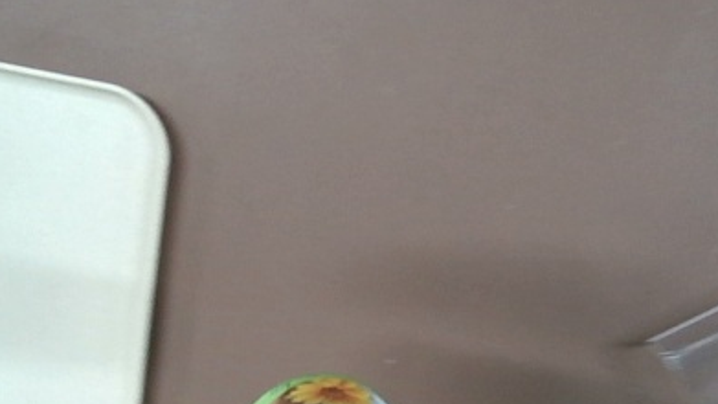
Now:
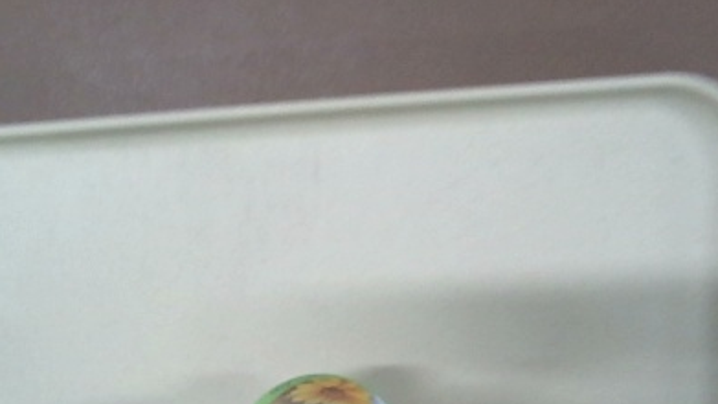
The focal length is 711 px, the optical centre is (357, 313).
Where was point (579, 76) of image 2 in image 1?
[75, 69]
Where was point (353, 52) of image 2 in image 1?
out of view
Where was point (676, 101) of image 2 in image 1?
[128, 102]
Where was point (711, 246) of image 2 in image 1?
[140, 199]
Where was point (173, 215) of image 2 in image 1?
out of view
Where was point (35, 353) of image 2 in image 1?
out of view
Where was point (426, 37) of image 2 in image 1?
out of view
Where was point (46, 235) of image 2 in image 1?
out of view
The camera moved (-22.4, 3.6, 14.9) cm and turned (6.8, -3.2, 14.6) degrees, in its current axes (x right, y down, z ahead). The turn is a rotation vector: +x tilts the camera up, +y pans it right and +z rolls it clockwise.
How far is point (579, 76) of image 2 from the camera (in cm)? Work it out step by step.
In image 1: (75, 69)
Lens distortion: small
With the camera's turn undone = (75, 69) rotated by (-6.8, 3.2, -14.6) degrees = (87, 233)
Parallax in x = 87 - 579 = -492 px
Pixels from centre = 87 - 357 = -270 px
Depth = (focal length * move right - pixels from centre * move ahead) / parallax = (711 * (-22.4) - (-270) * 14.9) / (-492) = (-15926.4 - (-4023)) / (-492) = -11903.4 / (-492) = 24.2 cm
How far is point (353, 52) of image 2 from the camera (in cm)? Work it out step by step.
In image 1: out of view, so can't triangulate
Estimated depth ≈ 24.2 cm
